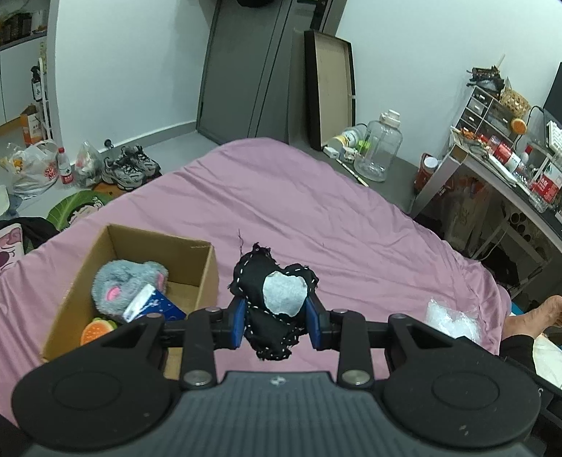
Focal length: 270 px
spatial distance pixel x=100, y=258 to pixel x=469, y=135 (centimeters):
95.4
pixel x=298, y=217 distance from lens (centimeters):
53.2
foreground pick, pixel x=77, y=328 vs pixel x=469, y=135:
pixel x=77, y=328
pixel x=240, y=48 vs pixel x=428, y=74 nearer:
pixel x=428, y=74
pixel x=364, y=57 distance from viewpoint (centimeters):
93.2
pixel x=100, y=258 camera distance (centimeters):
28.8
